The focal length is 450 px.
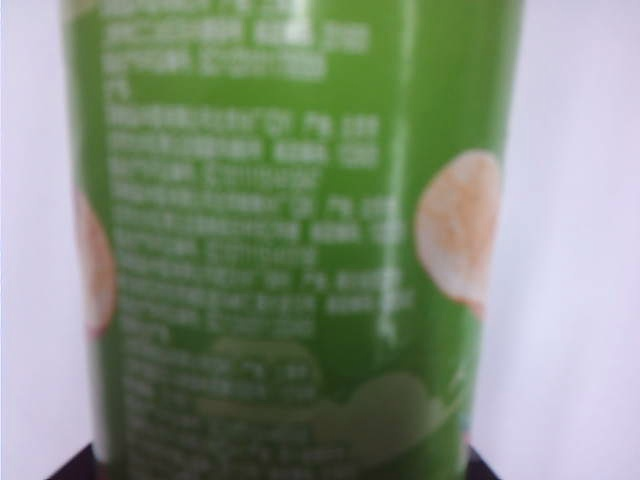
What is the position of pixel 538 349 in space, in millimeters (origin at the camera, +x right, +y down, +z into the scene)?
(64, 33, 139)

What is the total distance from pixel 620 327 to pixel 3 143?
0.642 ft

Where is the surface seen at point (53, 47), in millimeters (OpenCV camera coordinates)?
(-82, -58, 135)

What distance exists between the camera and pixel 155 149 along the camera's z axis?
0.05m

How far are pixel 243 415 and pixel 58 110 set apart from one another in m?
0.12

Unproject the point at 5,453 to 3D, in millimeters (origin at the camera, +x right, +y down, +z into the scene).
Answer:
(-106, 70, 148)

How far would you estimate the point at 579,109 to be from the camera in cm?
13.2

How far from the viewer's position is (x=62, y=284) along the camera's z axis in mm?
142

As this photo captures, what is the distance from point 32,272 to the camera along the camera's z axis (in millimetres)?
142

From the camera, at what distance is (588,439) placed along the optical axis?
14.1cm

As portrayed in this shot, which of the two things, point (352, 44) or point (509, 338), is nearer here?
point (352, 44)

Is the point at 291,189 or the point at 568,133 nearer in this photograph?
the point at 291,189

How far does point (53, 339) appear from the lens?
14.4 cm

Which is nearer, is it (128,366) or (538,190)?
(128,366)

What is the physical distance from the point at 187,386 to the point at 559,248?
11.7cm

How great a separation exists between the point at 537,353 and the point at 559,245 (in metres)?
0.03

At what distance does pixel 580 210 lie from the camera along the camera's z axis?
13.4 cm

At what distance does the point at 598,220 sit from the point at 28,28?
0.587 feet

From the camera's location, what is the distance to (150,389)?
0.197 feet

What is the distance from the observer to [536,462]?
143 millimetres

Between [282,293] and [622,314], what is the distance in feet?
0.41
